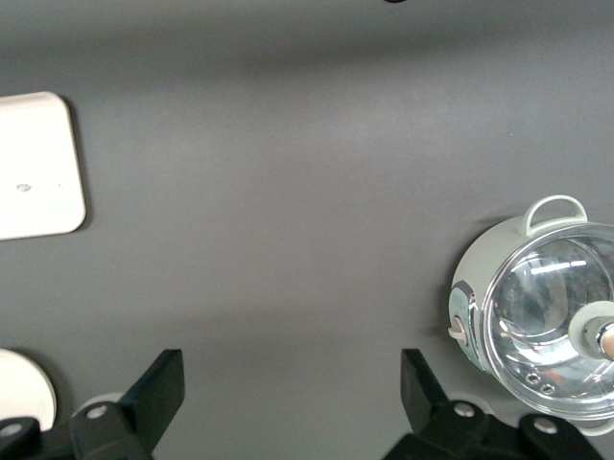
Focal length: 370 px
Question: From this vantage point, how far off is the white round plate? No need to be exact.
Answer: 64 centimeters

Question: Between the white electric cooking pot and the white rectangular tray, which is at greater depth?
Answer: the white rectangular tray

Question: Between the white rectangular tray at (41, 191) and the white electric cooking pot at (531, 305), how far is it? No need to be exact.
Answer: 78 centimeters

